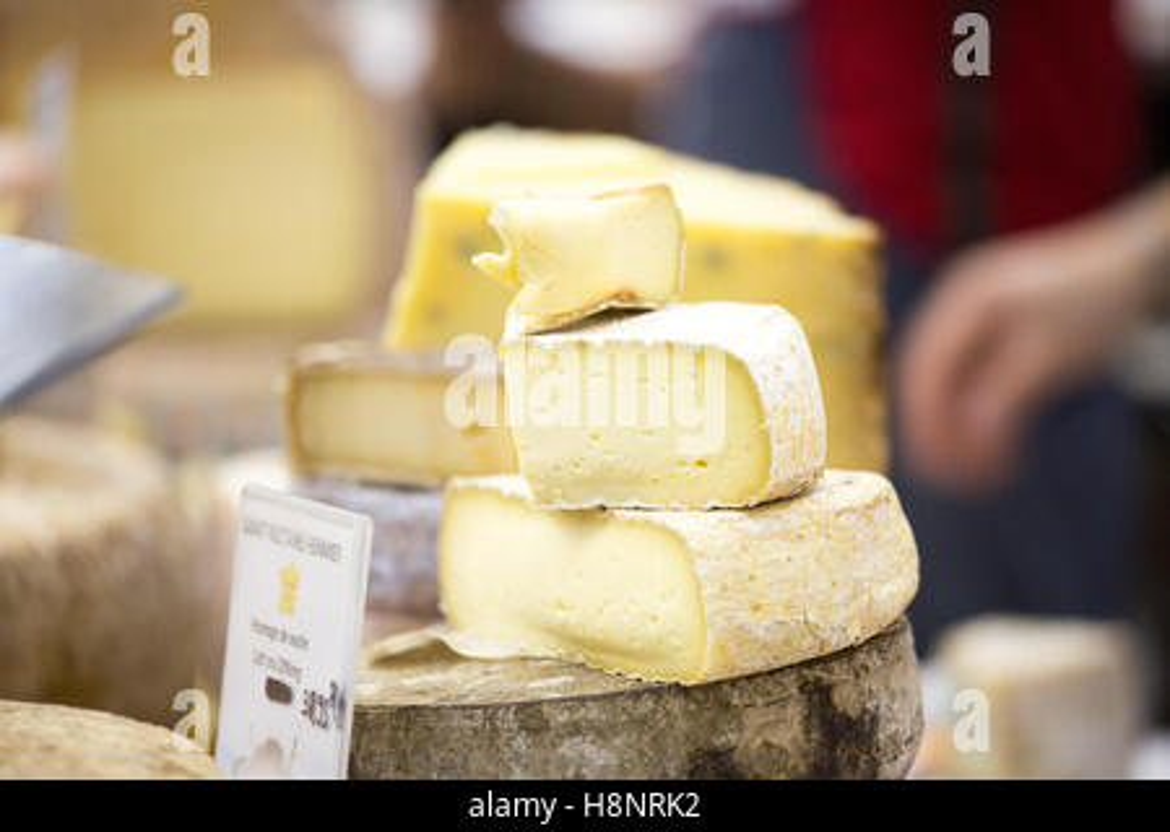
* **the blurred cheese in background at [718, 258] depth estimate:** 84 cm
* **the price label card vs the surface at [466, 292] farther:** The surface at [466, 292]
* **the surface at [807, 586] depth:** 70 cm
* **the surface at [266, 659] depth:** 68 cm
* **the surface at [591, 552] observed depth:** 73 cm
